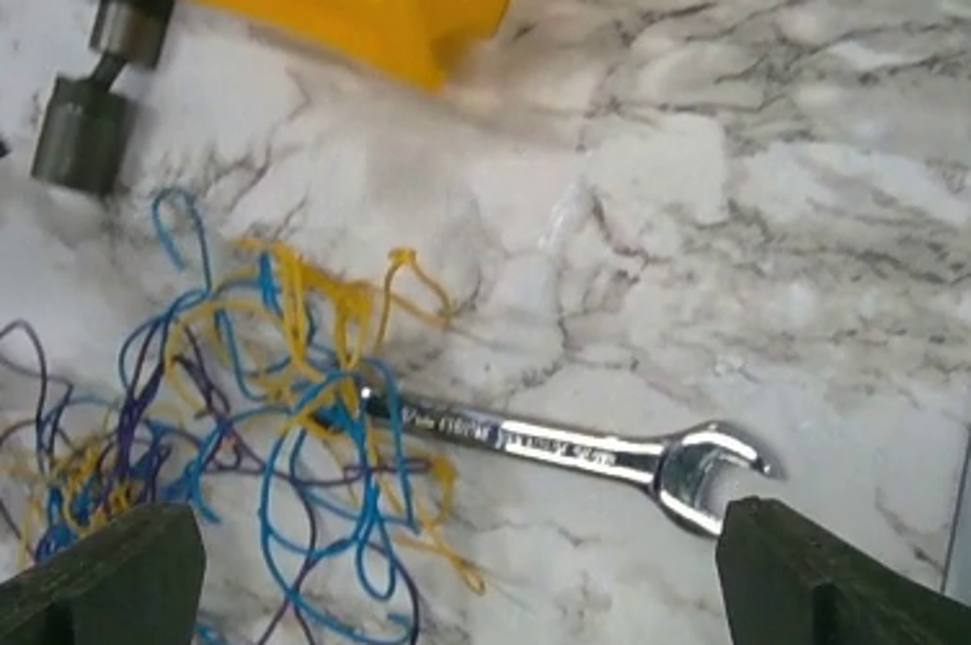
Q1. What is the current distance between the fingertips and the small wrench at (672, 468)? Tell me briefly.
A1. Around 12.0 centimeters, I'd say.

